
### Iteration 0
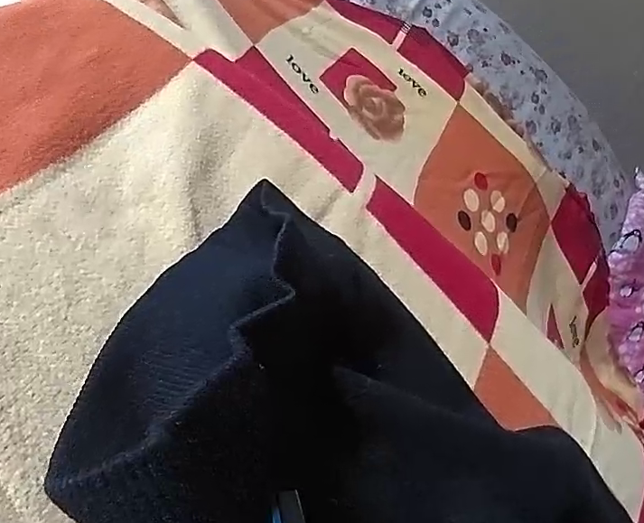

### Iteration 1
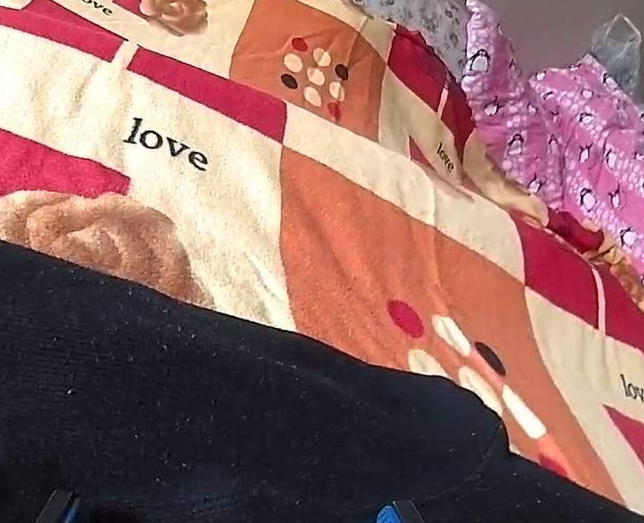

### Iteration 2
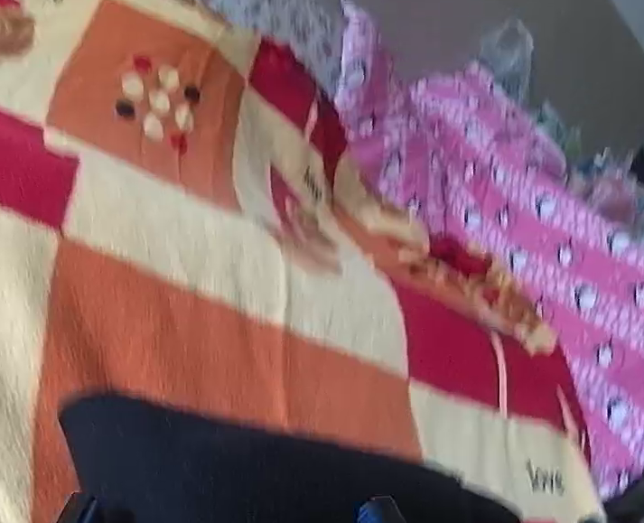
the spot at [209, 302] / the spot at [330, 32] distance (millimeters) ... 901
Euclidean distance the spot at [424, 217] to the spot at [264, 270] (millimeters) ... 925
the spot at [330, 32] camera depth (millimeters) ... 1049
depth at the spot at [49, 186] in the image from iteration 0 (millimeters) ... 203
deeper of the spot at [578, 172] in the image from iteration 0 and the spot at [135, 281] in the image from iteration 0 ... spot at [578, 172] in the image from iteration 0
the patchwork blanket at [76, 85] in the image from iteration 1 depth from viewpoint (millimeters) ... 325
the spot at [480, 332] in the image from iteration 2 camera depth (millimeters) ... 488
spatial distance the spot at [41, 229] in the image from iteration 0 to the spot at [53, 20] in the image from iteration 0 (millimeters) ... 166
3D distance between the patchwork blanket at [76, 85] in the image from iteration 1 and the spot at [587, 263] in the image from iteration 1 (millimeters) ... 531
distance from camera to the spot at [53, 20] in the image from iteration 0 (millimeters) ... 273
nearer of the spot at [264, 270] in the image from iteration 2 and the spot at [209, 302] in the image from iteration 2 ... spot at [209, 302] in the image from iteration 2
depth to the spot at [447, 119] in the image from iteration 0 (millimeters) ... 852
